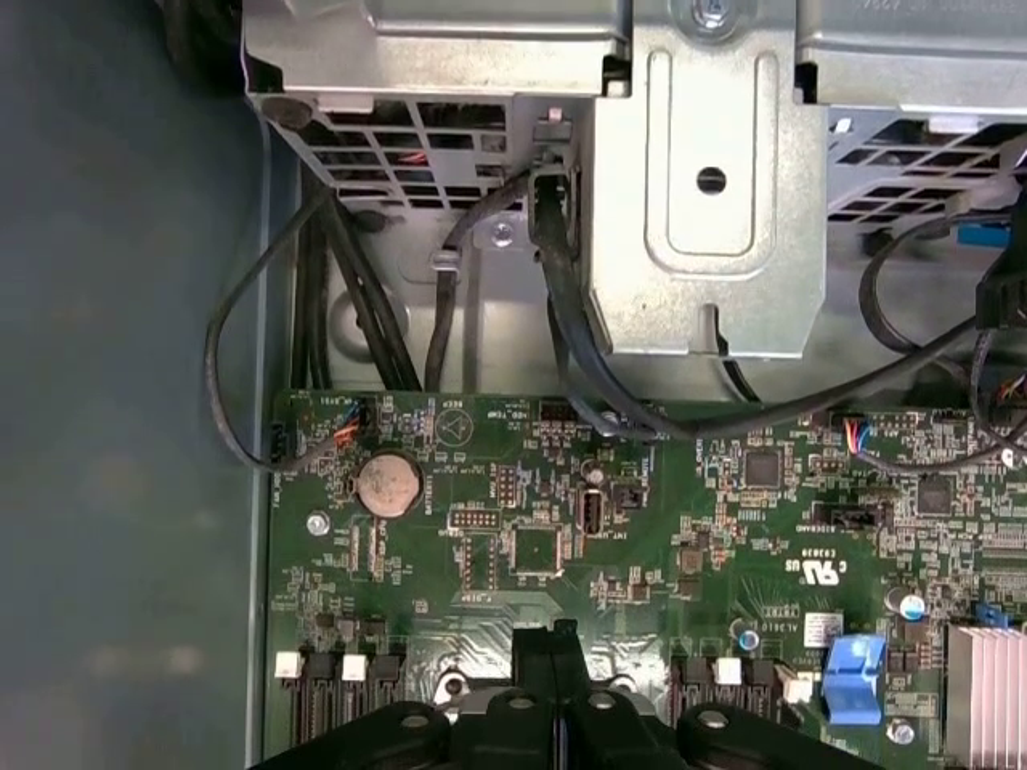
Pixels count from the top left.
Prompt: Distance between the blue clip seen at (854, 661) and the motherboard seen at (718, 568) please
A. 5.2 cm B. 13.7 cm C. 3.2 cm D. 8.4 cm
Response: A

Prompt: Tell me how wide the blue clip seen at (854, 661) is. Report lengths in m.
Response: 0.018 m.

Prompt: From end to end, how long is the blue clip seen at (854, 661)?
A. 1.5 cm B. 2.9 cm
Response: B

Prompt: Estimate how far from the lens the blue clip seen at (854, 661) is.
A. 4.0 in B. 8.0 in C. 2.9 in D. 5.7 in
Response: B

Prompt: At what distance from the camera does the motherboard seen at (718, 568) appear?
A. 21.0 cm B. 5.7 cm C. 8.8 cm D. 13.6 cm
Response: A

